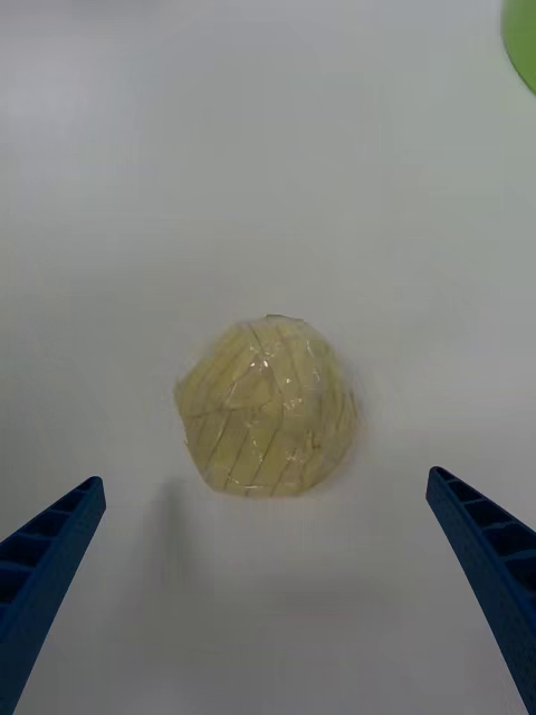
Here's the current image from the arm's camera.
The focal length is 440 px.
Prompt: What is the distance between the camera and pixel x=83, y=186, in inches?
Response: I'd estimate 9.0 inches.

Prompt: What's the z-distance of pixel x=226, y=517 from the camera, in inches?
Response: 7.3 inches or so.

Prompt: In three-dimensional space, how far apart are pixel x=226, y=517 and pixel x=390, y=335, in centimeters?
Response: Somewhere around 11.2 centimeters.

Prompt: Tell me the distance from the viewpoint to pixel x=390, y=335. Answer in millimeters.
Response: Close to 209 millimeters.

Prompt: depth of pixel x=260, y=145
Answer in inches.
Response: Pixel x=260, y=145 sits about 9.4 inches away.

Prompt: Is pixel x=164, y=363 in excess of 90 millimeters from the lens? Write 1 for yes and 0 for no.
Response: 1

